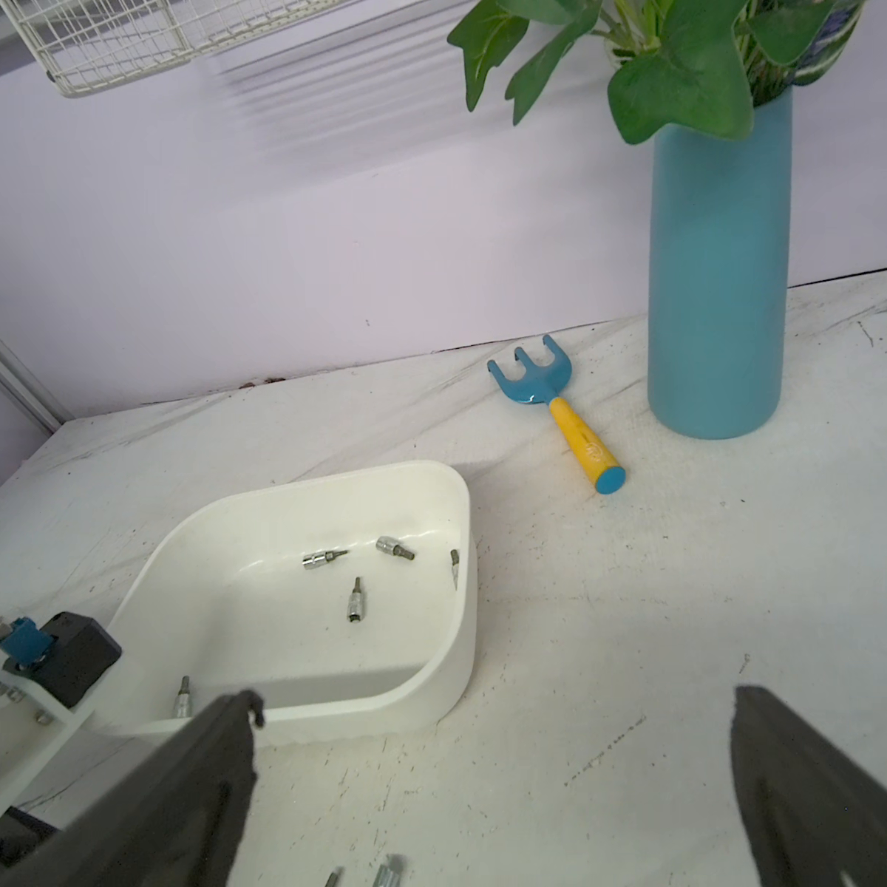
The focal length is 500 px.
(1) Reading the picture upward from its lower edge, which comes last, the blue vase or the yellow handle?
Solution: The blue vase.
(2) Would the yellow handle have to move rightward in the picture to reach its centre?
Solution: No.
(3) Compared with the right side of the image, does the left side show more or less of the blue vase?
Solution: Less.
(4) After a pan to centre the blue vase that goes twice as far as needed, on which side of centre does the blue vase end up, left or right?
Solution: Left.
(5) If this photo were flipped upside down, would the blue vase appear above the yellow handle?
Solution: No.
